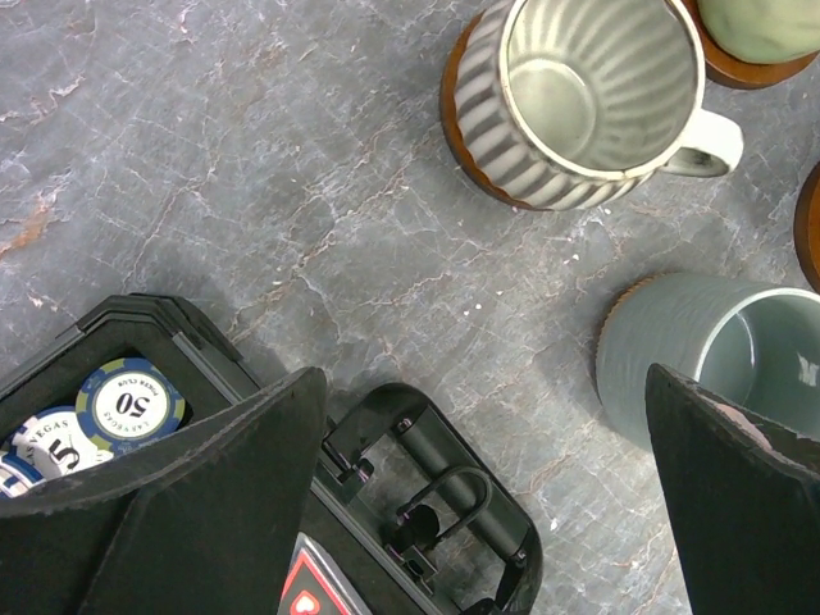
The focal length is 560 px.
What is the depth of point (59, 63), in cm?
24.8
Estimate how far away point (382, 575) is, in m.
0.242
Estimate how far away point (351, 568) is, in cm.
24.0
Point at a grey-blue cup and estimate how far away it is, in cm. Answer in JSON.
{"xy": [751, 336], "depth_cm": 31.7}
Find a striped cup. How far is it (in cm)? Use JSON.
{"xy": [574, 114], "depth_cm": 28.9}
